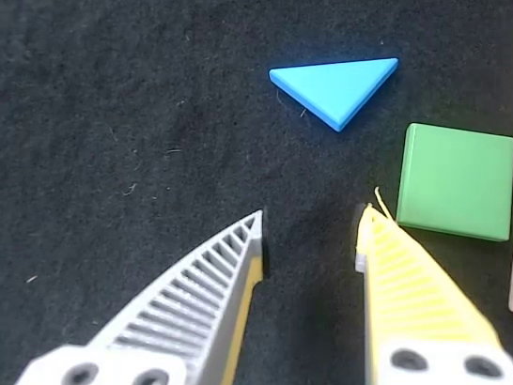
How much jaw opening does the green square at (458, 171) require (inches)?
roughly 1.4 in
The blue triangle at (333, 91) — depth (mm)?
roughly 156 mm
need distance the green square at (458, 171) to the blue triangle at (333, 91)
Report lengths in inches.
roughly 2.0 in
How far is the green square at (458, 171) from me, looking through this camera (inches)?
roughly 5.6 in
